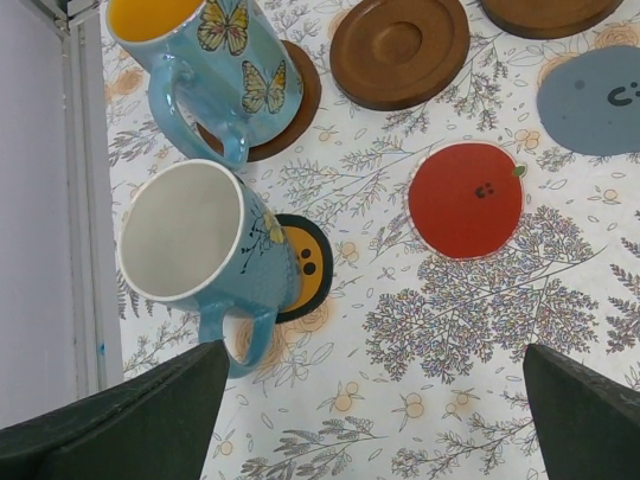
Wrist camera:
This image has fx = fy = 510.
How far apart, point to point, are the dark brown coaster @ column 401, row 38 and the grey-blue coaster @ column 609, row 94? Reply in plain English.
The distance of the dark brown coaster @ column 401, row 38 from the grey-blue coaster @ column 609, row 94 is about 6.3 inches.

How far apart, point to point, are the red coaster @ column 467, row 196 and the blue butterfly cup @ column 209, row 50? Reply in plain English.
The distance of the red coaster @ column 467, row 196 from the blue butterfly cup @ column 209, row 50 is about 7.3 inches.

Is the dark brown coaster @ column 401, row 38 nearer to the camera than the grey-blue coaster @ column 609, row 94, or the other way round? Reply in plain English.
Of the dark brown coaster @ column 401, row 38 and the grey-blue coaster @ column 609, row 94, the one nearer the lens is the grey-blue coaster.

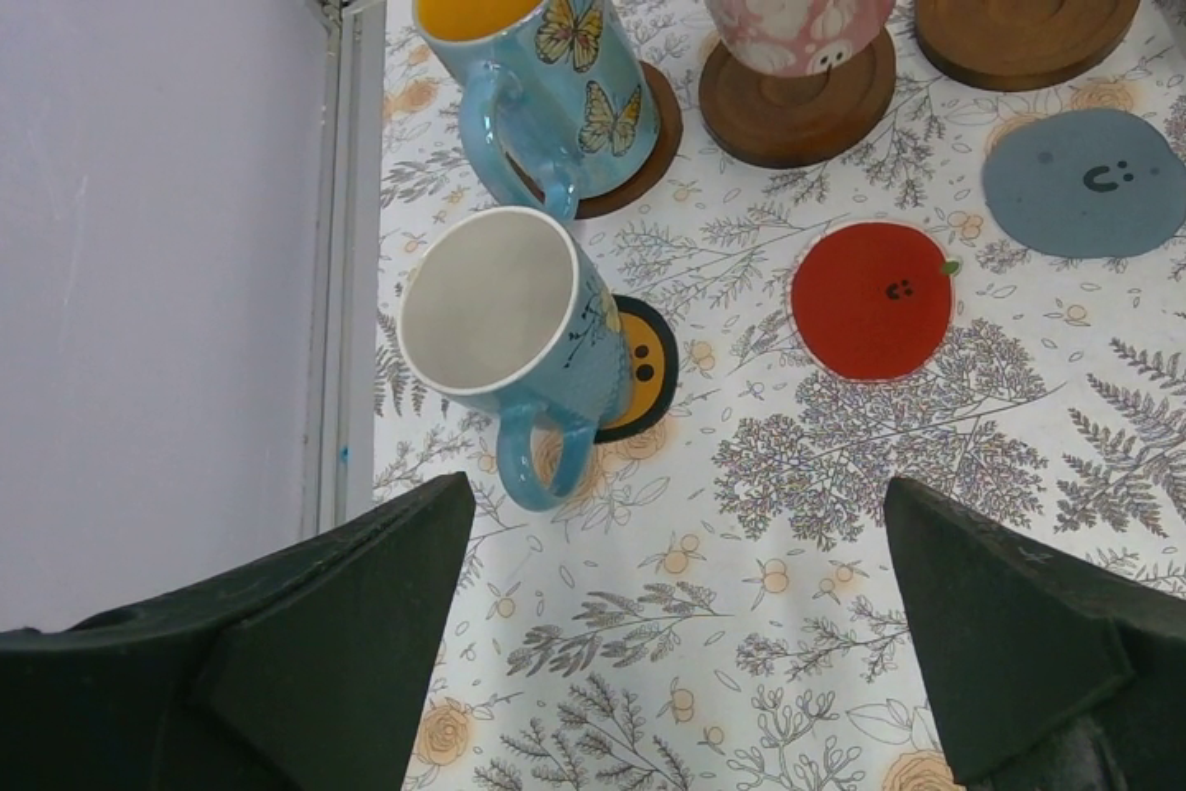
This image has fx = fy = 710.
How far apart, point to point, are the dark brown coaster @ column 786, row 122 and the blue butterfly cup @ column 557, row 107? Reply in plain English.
The distance of the dark brown coaster @ column 786, row 122 from the blue butterfly cup @ column 557, row 107 is about 5.0 inches.

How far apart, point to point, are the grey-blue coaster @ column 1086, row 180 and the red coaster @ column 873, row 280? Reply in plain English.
The distance of the grey-blue coaster @ column 1086, row 180 from the red coaster @ column 873, row 280 is about 4.3 inches.

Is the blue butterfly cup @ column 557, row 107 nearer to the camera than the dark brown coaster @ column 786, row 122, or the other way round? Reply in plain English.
Of the blue butterfly cup @ column 557, row 107 and the dark brown coaster @ column 786, row 122, the one nearer the lens is the blue butterfly cup.

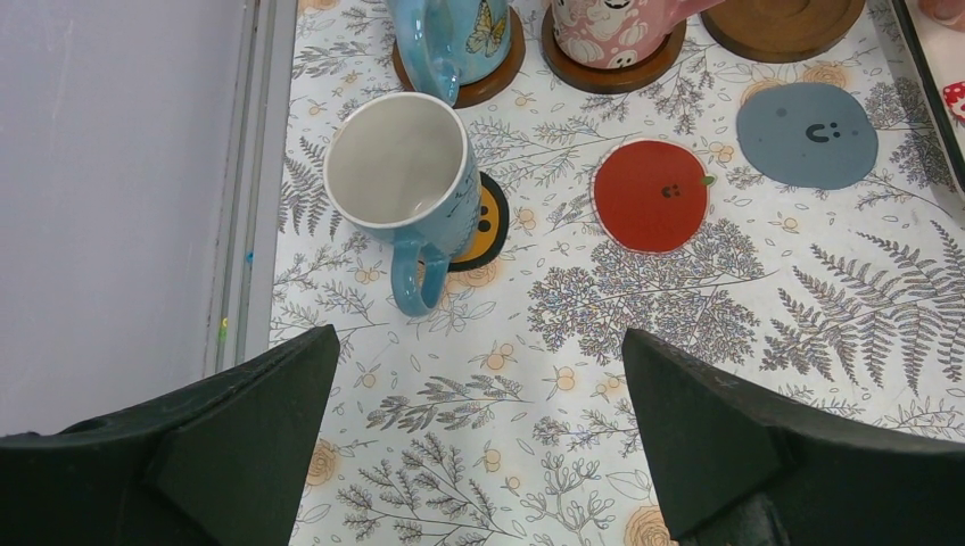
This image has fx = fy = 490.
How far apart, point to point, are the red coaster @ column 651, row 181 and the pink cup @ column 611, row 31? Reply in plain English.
The distance of the red coaster @ column 651, row 181 from the pink cup @ column 611, row 31 is about 4.1 inches.

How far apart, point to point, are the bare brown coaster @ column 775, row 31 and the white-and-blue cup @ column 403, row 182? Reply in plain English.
The distance of the bare brown coaster @ column 775, row 31 from the white-and-blue cup @ column 403, row 182 is about 11.5 inches.

